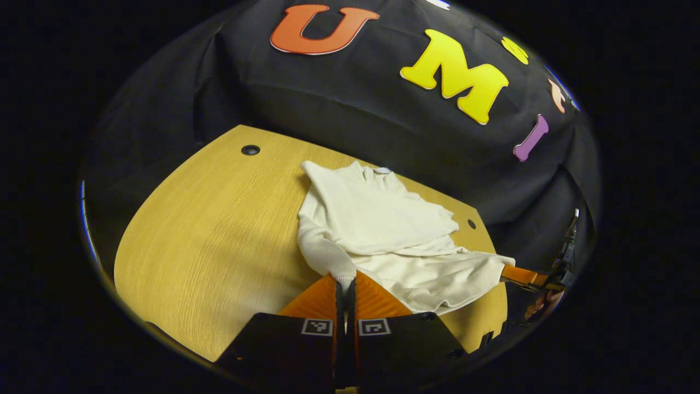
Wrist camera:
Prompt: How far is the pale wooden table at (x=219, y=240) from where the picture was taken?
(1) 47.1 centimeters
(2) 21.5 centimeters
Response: (2) 21.5 centimeters

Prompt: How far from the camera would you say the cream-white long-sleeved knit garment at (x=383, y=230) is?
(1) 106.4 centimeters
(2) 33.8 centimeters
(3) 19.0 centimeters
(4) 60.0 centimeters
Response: (2) 33.8 centimeters

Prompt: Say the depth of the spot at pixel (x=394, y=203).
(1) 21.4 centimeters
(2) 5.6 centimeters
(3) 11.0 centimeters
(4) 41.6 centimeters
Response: (4) 41.6 centimeters

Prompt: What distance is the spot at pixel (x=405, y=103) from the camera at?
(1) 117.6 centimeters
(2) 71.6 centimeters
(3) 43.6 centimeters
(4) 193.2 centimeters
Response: (3) 43.6 centimeters

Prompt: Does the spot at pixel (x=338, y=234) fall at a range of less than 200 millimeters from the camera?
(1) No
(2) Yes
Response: (1) No

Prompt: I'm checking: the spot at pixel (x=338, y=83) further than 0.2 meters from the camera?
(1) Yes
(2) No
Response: (1) Yes

